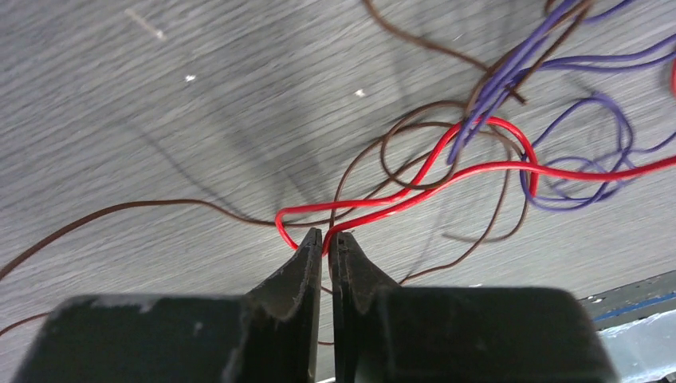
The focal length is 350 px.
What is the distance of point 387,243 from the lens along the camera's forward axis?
19.1 cm

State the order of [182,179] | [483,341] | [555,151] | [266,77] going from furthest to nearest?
1. [555,151]
2. [182,179]
3. [266,77]
4. [483,341]

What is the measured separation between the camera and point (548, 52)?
0.118 meters

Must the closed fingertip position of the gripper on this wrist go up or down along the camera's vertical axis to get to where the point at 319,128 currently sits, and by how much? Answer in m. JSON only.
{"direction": "up", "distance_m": 0.042}

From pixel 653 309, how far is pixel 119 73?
49.5 cm

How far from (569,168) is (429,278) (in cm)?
10.6

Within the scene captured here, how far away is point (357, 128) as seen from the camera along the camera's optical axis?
13.2cm

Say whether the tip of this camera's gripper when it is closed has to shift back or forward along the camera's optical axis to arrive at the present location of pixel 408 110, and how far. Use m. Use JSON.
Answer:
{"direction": "back", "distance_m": 0.019}

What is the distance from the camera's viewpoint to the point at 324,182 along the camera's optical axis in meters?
0.149

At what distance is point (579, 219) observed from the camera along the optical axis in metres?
0.209

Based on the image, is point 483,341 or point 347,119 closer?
point 483,341

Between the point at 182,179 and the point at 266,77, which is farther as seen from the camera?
the point at 182,179

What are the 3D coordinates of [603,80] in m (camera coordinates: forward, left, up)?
(0.136, -0.106, 0.045)

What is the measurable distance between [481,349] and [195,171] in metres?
0.125

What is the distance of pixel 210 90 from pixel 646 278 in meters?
0.381

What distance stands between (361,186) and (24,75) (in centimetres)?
12.0

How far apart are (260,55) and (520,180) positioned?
0.138 m

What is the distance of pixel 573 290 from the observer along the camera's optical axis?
0.289 m

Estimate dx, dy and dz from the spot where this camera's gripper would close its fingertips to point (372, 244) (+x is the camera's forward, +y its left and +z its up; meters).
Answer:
(0.040, -0.022, -0.010)

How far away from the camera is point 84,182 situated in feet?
0.418

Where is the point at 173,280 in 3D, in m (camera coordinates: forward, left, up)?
(0.181, 0.087, -0.046)

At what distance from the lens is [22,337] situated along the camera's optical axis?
0.636 ft

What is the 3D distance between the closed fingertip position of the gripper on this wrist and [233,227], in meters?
0.046

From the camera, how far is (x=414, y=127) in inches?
5.37

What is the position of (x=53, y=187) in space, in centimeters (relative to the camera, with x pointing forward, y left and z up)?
(12.7, 10.6, 0.2)

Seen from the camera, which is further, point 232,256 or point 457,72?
point 232,256

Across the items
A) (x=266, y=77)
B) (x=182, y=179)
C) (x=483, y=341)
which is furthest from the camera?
(x=182, y=179)
